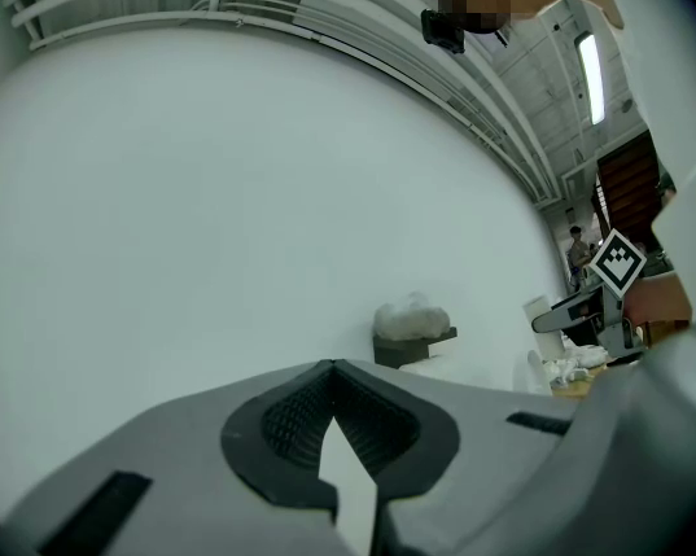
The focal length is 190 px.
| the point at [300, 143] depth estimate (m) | 0.42 |
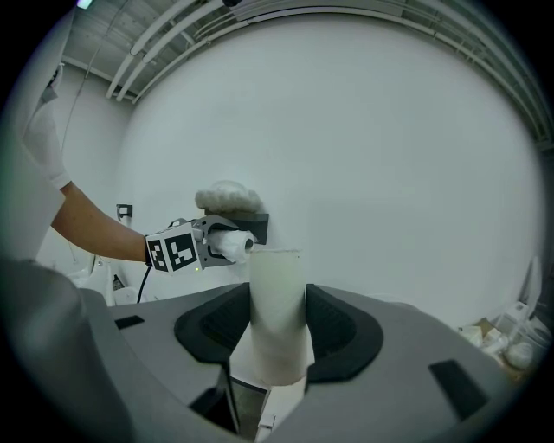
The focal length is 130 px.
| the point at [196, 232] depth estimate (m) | 0.22 |
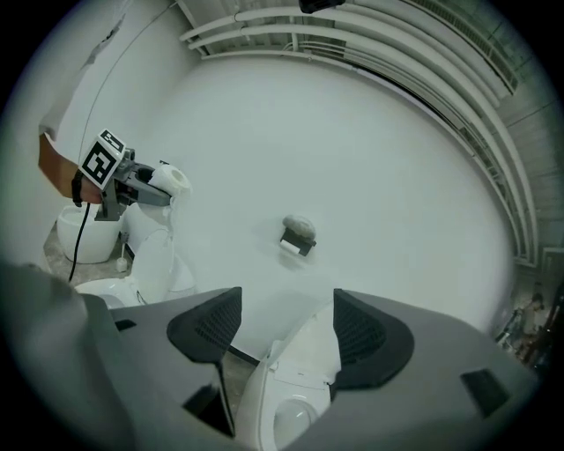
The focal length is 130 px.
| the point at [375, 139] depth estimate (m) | 0.67 |
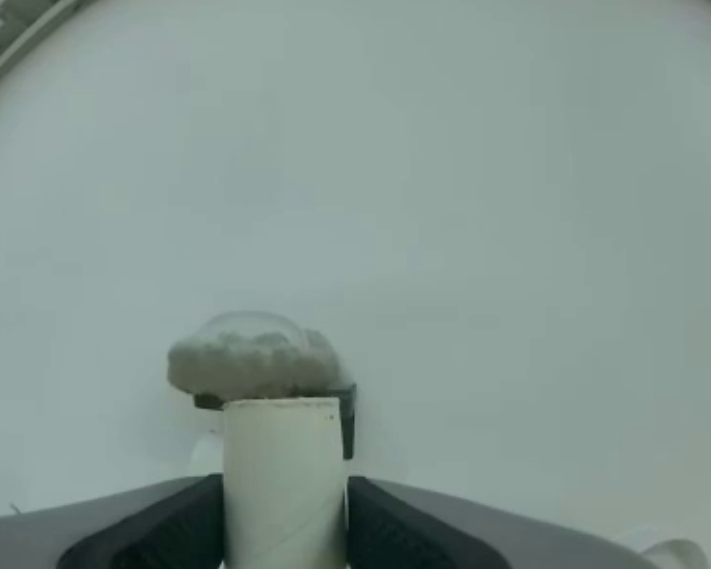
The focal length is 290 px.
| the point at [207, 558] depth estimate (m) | 0.07 |
